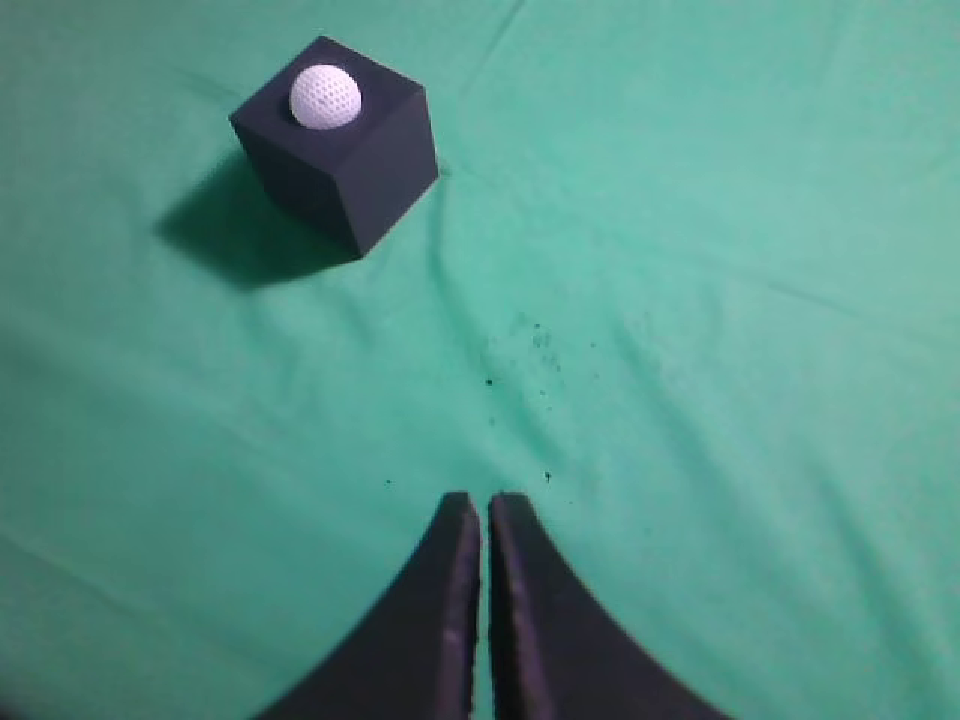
width of the ball near column 326, row 96 in scene (millimeters):
39
the ball near column 326, row 96 z-depth (millimeters):
412
range the ball near column 326, row 96 to the cube near column 359, row 165 (millimeters):
41
